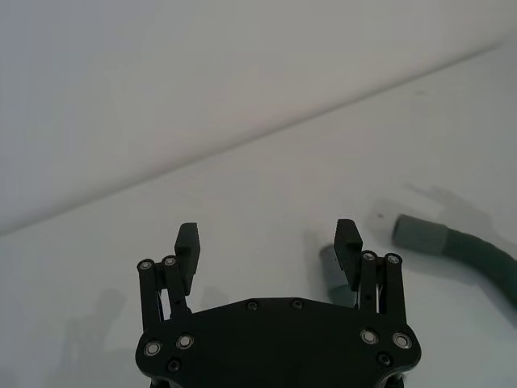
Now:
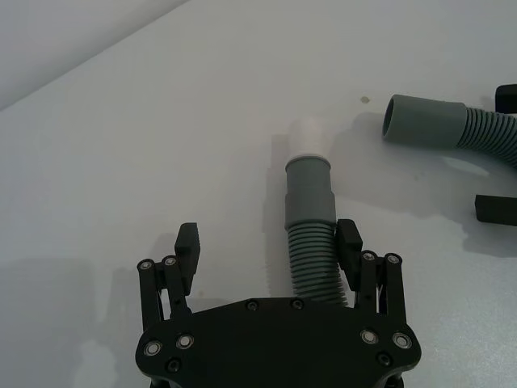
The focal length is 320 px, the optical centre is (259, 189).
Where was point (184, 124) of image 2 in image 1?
[288, 228]
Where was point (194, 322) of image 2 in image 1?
on the gripper
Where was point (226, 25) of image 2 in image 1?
[316, 172]
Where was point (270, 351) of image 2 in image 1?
on the gripper
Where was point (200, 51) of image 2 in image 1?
[299, 185]
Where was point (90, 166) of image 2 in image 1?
[230, 244]
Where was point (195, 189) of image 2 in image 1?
[295, 268]
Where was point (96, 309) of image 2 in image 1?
hidden
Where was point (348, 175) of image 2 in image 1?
hidden
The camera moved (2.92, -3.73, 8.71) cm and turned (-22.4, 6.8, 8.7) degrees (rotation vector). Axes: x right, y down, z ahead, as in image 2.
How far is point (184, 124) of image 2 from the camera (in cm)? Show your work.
In image 1: (288, 228)
Lens distortion: small
Without the rotation = (288, 228) rotated by (22.4, -6.8, -8.7) degrees = (246, 99)
Disparity in x = 246 − 184 = 62 px
Pixels from centre = 246 − 259 = -13 px
Depth = (focal length × move right − pixels from centre × move ahead) ÷ disparity = (320 × 2.92 − (-13) × 8.71) ÷ 62 = (934.4 − (-113.23)) ÷ 62 = 1047.63 ÷ 62 = 16.9 cm
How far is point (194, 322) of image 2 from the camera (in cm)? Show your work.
In image 1: it moves with the camera, so can't triangulate
Estimated depth ≈ 8.8 cm
